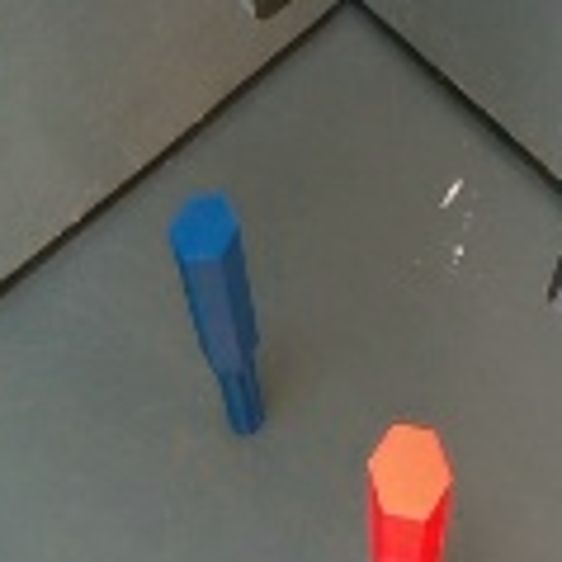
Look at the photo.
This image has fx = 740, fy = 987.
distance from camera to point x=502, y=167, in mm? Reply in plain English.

Point x=502, y=167 sits about 374 millimeters away.

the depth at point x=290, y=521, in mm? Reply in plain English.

303 millimeters, roughly.

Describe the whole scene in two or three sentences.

A blue peg with a hexagonal top and a narrower lower end stands on a dark grey surface, seen from above. A red peg with an orange-looking hexagonal top is partly cut off at the bottom edge. Dark seams cross the upper part of the surface, and there are a few small white marks on the right.

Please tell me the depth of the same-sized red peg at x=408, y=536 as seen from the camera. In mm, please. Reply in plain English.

203 millimeters from the camera.

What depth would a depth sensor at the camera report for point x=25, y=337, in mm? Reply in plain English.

Estimated at 358 millimeters.

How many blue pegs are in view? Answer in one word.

One

